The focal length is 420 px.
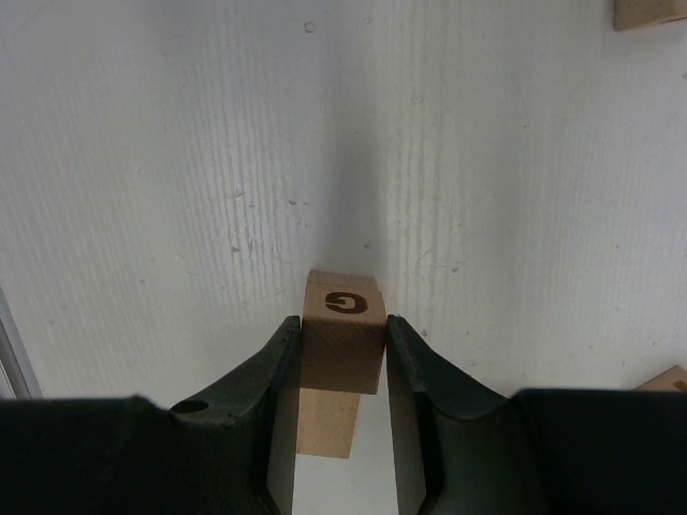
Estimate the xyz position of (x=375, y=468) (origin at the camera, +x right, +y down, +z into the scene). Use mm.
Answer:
(12, 107, 221)

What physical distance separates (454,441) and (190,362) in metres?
0.175

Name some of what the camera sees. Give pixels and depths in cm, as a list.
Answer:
- longer pale block [327,424]: 18.1 cm

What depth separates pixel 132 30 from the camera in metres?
0.150

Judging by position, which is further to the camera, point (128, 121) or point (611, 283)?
point (611, 283)

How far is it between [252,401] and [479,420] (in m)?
0.043

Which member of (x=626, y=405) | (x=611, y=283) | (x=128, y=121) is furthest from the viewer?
(x=611, y=283)

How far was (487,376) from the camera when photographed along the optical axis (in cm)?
20.3

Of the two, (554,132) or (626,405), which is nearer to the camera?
(626,405)

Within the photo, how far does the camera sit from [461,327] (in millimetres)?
194

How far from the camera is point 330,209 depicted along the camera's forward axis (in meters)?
0.174

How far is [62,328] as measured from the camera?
19.0 centimetres

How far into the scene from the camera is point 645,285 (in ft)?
0.620

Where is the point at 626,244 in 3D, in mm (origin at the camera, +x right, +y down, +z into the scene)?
(119, -9, 182)

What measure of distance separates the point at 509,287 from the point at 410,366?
10.9 centimetres

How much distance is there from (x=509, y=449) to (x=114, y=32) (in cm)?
18.0

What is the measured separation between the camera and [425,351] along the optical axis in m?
0.106

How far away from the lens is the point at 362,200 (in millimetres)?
173
